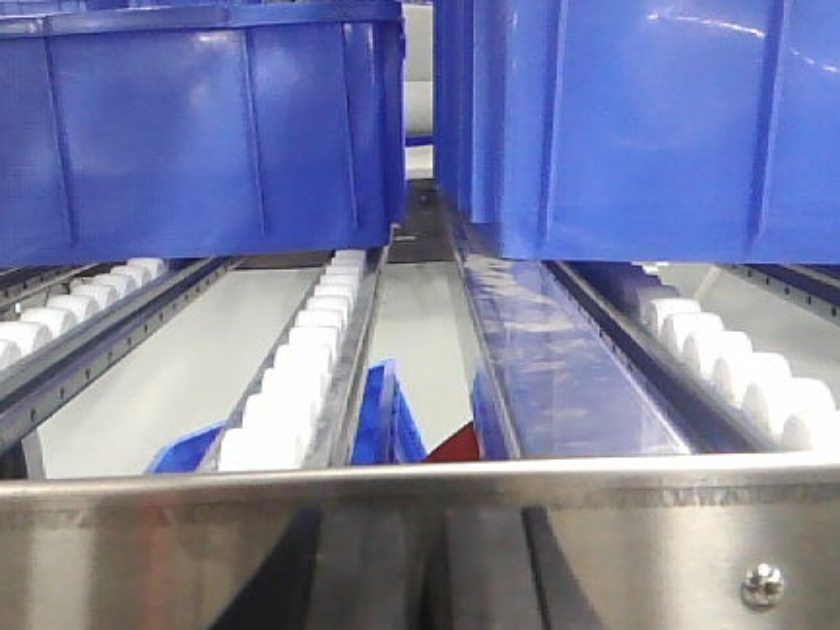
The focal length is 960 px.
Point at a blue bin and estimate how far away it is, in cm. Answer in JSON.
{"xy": [101, 136], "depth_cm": 66.4}
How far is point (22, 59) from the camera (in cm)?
59.1
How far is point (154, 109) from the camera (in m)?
0.65
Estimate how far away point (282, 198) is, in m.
0.69
